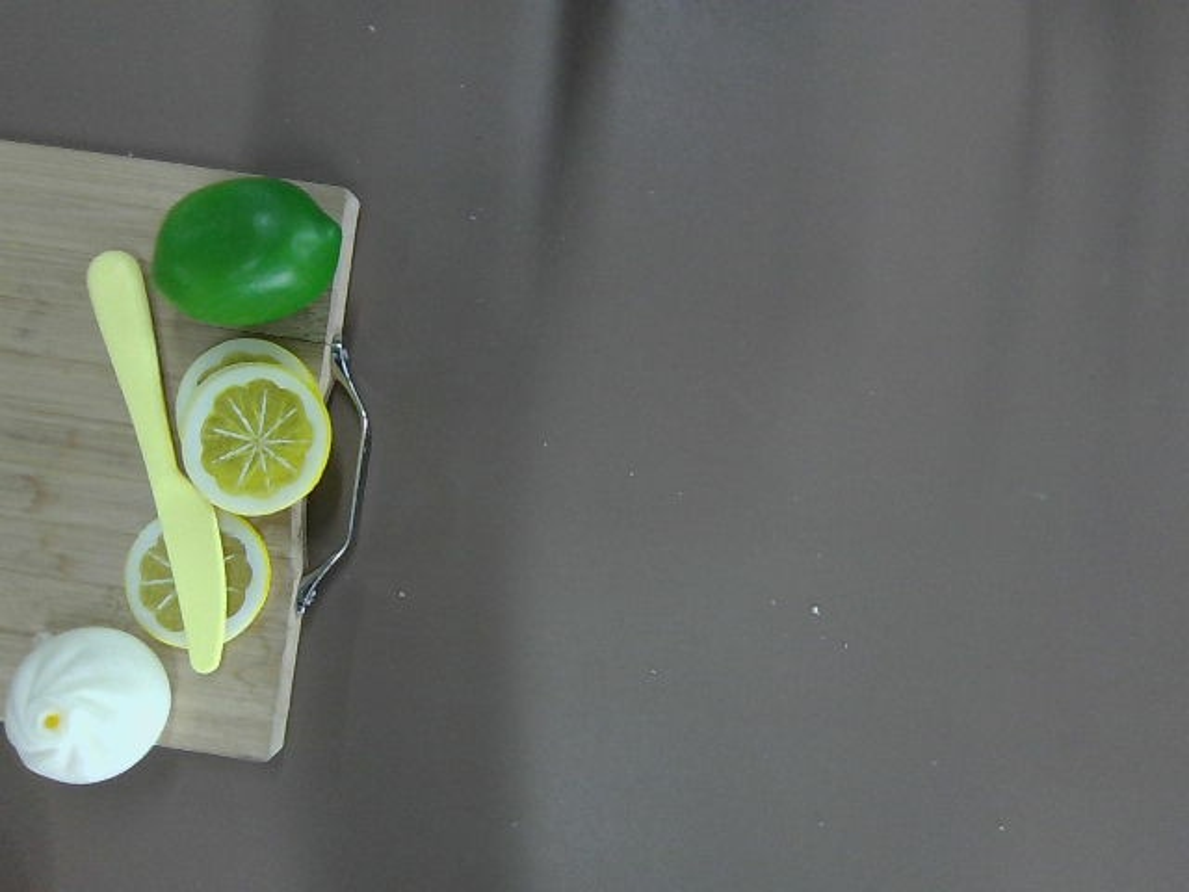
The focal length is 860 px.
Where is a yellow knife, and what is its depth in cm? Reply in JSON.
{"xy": [114, 274], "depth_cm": 34.3}
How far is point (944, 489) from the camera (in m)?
0.37
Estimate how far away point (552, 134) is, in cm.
36.7
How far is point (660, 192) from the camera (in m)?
0.37
